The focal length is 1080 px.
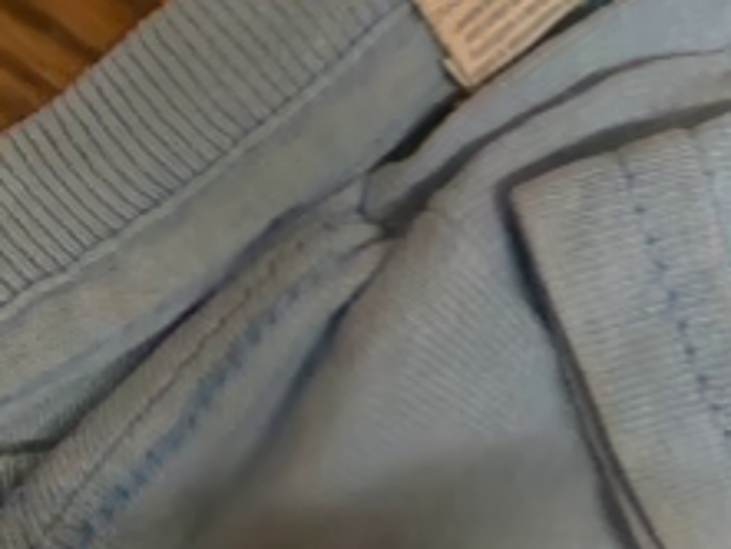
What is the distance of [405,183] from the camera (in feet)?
0.34

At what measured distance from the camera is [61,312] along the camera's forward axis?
0.10m

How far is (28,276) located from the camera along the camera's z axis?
0.10m

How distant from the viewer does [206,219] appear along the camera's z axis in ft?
0.34

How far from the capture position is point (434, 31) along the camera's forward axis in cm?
10.1

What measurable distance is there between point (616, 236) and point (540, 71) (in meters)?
0.02

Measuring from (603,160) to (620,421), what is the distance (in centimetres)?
2.6

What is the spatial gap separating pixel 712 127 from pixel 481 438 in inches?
1.46

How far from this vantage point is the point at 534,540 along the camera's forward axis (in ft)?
0.35

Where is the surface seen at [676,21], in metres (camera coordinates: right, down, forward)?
(0.029, -0.024, 0.103)

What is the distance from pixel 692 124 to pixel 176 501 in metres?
0.06

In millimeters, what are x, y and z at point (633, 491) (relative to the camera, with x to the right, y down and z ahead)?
(27, 22, 106)

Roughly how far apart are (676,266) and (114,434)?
5.6 cm

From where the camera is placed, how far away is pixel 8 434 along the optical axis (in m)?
0.10

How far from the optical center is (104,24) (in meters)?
0.10

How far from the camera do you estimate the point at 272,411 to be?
0.11m

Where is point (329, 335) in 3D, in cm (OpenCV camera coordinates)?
(-0.3, 0.6, 10.5)
